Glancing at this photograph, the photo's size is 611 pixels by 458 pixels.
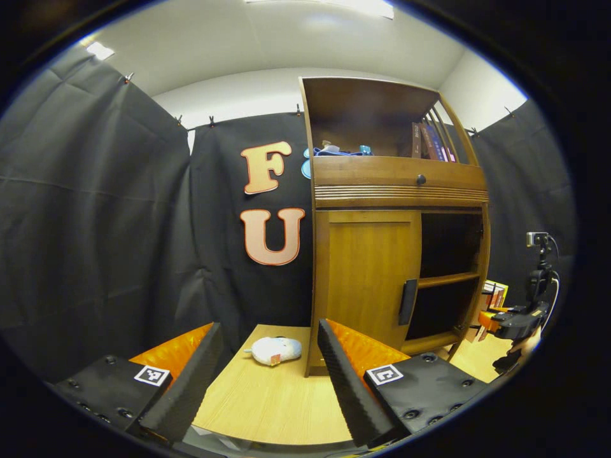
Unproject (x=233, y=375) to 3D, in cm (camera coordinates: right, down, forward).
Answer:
(-23.6, 62.4, 53.6)

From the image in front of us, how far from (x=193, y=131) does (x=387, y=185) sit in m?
1.354

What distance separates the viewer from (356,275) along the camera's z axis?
468 millimetres

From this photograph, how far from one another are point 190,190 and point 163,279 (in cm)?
64.6

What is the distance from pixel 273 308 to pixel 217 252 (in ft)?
1.668

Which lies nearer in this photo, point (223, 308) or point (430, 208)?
point (430, 208)

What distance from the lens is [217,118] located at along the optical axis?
1207 millimetres

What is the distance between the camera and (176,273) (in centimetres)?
88.3

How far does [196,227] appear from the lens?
1.098m

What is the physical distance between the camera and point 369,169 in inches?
18.28

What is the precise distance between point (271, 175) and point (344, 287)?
0.907 m

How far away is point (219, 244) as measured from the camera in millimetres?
1108

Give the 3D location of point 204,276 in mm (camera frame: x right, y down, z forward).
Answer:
(-594, 326, 1078)

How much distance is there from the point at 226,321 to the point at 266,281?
405 millimetres

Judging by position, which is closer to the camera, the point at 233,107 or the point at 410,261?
the point at 410,261

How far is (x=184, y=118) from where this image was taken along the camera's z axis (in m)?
1.165

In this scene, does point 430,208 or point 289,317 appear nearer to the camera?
point 430,208

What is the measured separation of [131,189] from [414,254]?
41.87 inches

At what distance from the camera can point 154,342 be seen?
594 millimetres

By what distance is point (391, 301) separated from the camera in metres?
0.460

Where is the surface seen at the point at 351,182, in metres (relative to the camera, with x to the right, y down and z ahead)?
(0.112, -0.126, 0.469)
